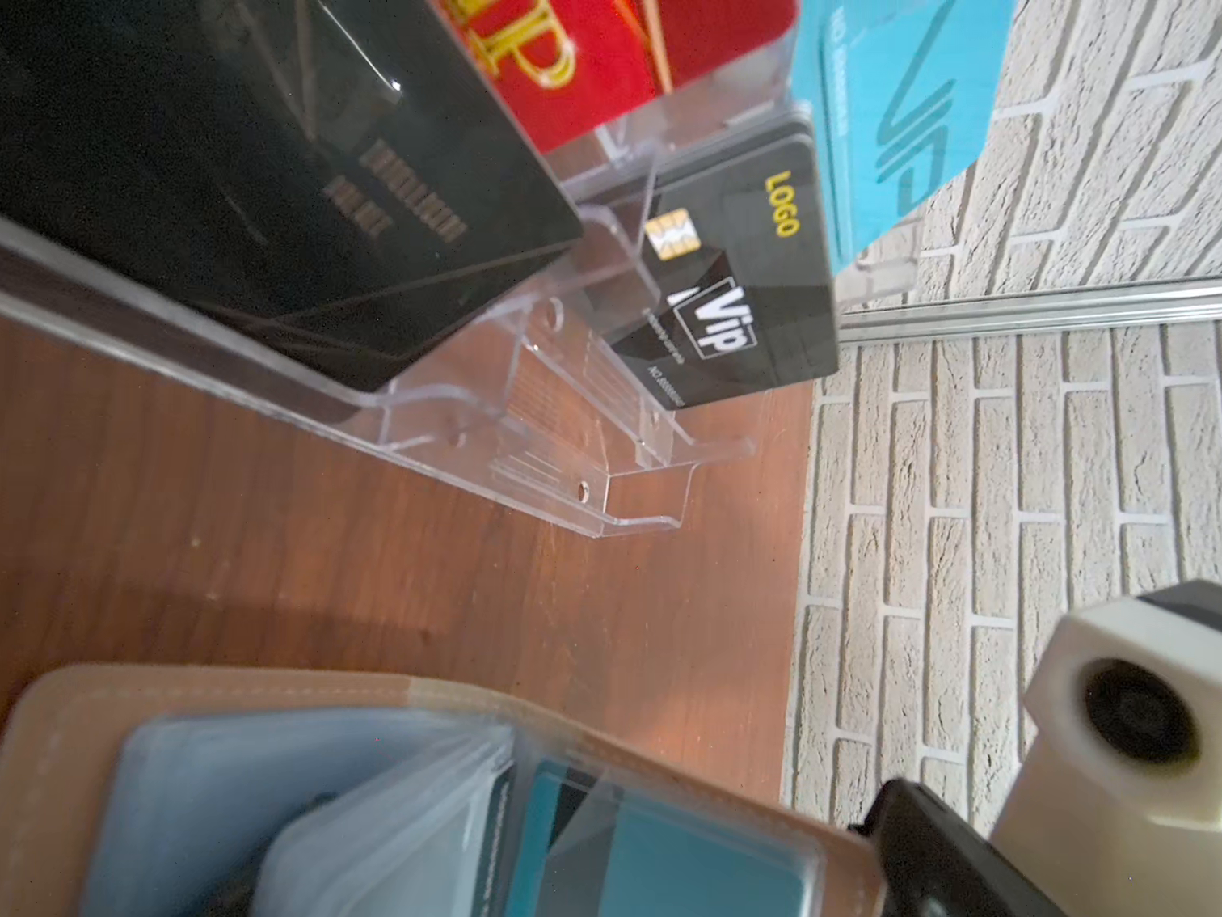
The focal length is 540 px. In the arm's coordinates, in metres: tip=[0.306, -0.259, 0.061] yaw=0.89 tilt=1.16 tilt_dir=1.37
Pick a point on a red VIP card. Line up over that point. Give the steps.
Red VIP card: pixel (578, 62)
Going straight down, the gripper lands at: (395, 758)
Gap right in the image ≈ -0.014 m (measured parallel to the ground, though from here the point appears right of the landing spot)
Gap up in the image ≈ 0.110 m
Image right, in the arm's axes = (cos(yaw), sin(yaw)) = (cos(0.89), sin(0.89)) = (0.629, 0.777)
Image up, in the arm's axes = (-sin(yaw), cos(yaw)) = (-0.777, 0.629)
Move = gap right × image right + gap up × image up = -0.014 × (0.629, 0.777) + 0.110 × (-0.777, 0.629) = (-0.094, 0.058) m
Target = tip + move = (0.306, -0.259) + (-0.094, 0.058) = (0.212, -0.201) m
Distance to move = √((-0.094)² + 0.058²) = 0.110 m
Lined up before moving (within 0.02 m)? 0.110 ≥ 0.02, so no
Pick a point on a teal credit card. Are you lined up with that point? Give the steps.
Teal credit card: pixel (896, 69)
Going straight down, the gripper lands at: (395, 758)
Gap right in the image ≈ 0.051 m
Gap up in the image ≈ 0.138 m
Image right, in the arm's axes = (cos(yaw), sin(yaw)) = (cos(0.89), sin(0.89)) = (0.629, 0.777)
Image up, in the arm's axes = (-sin(yaw), cos(yaw)) = (-0.777, 0.629)
Move = gap right × image right + gap up × image up = 0.051 × (0.629, 0.777) + 0.138 × (-0.777, 0.629) = (-0.075, 0.126) m
Target = tip + move = (0.306, -0.259) + (-0.075, 0.126) = (0.231, -0.133) m
Distance to move = √((-0.075)² + 0.126²) = 0.147 m
Lined up (within 0.02 m)? 0.147 ≥ 0.02, so no
